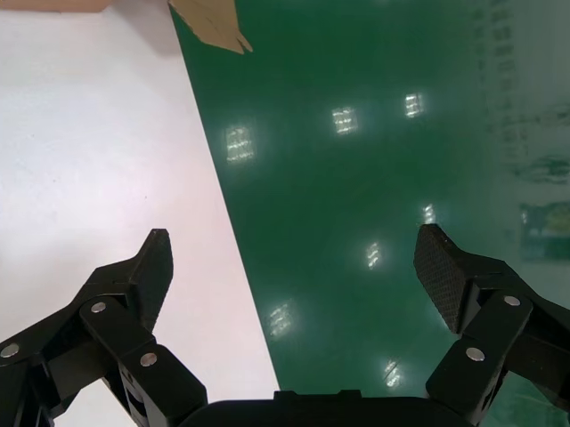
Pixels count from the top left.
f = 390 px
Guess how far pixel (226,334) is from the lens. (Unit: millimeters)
Around 364 millimeters
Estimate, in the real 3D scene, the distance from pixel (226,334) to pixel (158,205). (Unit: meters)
Around 0.139 meters
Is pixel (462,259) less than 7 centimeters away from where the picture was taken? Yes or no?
No
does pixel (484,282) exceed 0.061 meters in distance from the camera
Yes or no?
Yes
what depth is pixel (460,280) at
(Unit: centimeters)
Around 11.7 centimeters
